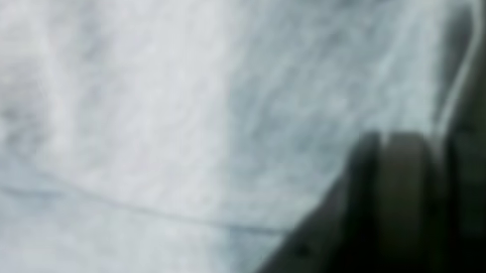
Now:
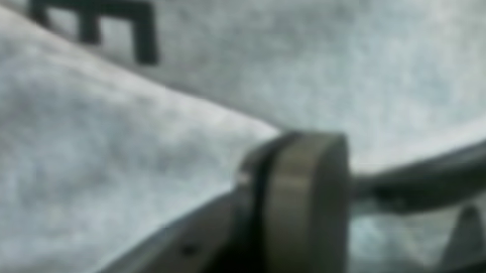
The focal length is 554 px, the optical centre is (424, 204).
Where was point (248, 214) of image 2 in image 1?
on the gripper
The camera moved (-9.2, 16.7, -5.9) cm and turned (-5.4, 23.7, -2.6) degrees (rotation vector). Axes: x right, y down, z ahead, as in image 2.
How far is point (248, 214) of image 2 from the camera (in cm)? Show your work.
Same point in image 1: it moves with the camera, so can't triangulate
Depth by eye ≈ 8.8 cm
